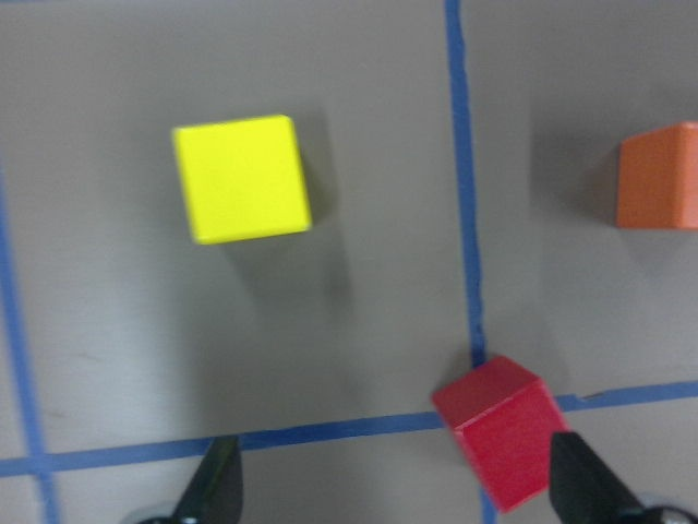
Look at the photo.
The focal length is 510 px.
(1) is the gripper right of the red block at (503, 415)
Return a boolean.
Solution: False
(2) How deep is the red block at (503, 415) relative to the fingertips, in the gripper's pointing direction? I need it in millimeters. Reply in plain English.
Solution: The forward distance from the fingertips along the gripper's pointing direction to the red block at (503, 415) is 70 mm.
